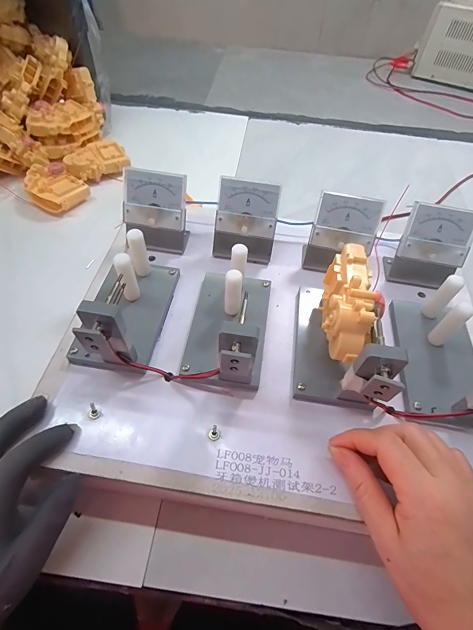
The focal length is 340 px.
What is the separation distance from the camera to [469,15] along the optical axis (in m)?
0.762

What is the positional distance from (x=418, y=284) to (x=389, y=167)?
363mm

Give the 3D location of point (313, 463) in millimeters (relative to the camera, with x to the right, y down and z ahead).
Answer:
(59, 114, 261)

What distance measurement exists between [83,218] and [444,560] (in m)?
0.572

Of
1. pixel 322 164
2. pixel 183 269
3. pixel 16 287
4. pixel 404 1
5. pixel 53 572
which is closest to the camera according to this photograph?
pixel 53 572

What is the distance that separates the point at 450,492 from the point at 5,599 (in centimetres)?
29.9

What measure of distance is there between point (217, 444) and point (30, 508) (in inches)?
5.44

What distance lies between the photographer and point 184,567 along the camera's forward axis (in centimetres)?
27.7

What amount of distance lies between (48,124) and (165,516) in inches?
22.63

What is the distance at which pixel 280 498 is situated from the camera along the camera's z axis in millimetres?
246

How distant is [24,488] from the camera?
9.51 inches

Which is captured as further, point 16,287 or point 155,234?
point 16,287

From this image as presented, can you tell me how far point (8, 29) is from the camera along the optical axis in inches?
21.61

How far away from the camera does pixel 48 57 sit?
54.1 centimetres

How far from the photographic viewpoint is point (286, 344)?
0.321 metres

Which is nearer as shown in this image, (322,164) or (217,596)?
(217,596)

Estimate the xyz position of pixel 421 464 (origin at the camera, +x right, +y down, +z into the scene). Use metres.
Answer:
(0.119, 0.097, 0.220)

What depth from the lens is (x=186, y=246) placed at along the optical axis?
0.386 metres

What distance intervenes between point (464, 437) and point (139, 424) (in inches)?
10.43

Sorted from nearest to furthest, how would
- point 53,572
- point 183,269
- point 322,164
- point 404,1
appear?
point 53,572 < point 183,269 < point 322,164 < point 404,1

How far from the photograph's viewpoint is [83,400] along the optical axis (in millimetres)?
280

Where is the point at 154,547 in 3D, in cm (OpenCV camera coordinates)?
(-6.8, 19.3, 28.2)
